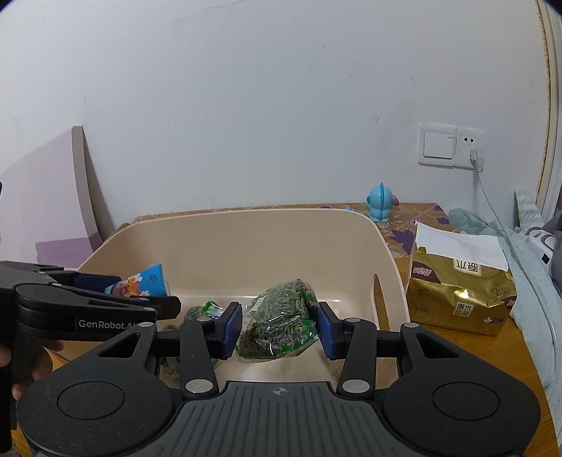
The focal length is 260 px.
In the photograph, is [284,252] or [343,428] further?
[284,252]

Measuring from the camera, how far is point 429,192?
1.696 feet

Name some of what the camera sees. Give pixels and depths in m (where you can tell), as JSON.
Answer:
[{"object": "gold tissue pack", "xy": [460, 293], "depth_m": 0.219}, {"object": "cable", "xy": [474, 154]}]

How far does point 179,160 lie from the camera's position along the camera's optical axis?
55.3 cm

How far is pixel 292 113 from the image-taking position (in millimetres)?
480

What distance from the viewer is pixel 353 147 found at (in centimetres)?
49.8

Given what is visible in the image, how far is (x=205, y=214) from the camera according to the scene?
0.948 feet

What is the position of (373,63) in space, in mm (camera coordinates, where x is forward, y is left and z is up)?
(409, -172, 314)

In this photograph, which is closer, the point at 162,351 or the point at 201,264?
the point at 162,351

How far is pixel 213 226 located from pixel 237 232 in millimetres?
29

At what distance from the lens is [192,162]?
0.552 m

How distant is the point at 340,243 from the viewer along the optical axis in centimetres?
27.4

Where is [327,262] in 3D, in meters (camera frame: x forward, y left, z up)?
(0.290, -0.052, -0.038)

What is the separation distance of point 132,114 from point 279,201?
0.403m

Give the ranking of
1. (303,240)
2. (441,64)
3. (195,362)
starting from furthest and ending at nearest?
(441,64) > (303,240) > (195,362)

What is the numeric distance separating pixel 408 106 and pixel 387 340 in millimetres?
500

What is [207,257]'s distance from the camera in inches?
12.36

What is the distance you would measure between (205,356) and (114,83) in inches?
25.99
